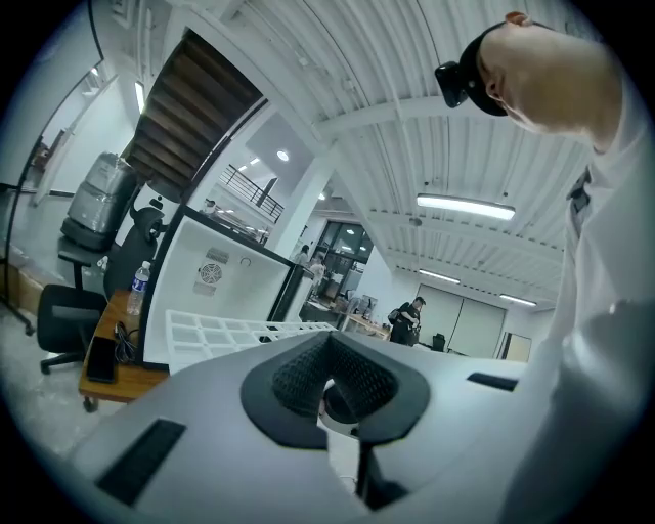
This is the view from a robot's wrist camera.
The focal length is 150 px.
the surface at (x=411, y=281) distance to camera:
4.771 m
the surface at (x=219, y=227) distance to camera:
0.343 m
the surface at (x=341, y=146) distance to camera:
1.784 m
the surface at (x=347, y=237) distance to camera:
5.360 m
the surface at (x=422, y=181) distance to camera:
1.720 m
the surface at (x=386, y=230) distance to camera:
3.434 m
